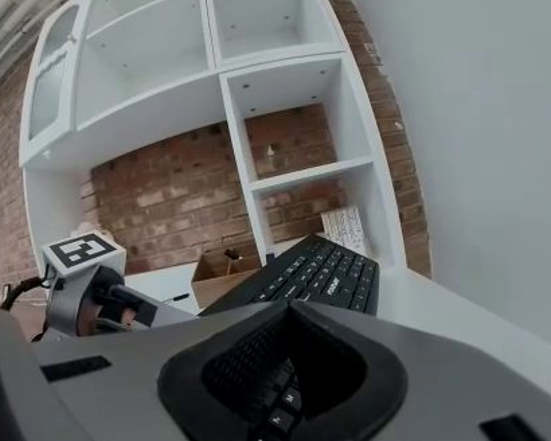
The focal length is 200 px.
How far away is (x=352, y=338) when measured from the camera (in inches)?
2.78

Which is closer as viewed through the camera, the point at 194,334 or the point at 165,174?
the point at 194,334

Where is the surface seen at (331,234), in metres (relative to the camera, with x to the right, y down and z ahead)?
(0.137, 0.036, 0.489)

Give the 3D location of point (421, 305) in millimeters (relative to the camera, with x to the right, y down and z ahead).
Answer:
(235, 145, 276)

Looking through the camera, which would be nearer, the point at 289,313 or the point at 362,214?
the point at 289,313

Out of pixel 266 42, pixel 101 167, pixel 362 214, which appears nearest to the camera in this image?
pixel 362 214

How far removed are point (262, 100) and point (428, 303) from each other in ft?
1.934

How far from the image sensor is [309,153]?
2.224ft

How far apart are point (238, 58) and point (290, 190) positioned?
1.433ft

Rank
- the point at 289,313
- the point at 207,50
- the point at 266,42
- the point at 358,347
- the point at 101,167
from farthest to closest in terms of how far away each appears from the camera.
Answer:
the point at 101,167
the point at 266,42
the point at 207,50
the point at 289,313
the point at 358,347

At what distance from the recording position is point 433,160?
57.5 centimetres

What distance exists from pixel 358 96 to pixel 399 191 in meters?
0.481

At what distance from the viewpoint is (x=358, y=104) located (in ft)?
1.193

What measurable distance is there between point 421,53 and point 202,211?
36.10 inches

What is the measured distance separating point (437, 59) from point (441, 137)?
244 mm

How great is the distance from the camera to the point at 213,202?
704mm

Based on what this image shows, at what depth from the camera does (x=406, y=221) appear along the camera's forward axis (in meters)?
0.714

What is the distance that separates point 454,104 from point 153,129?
0.884 m

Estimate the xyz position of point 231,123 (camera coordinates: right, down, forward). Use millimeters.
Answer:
(-89, -193, 374)

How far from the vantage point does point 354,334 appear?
0.074m

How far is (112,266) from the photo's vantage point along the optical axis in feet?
0.522

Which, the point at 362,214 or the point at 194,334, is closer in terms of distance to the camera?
the point at 194,334

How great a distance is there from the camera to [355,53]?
0.633 meters
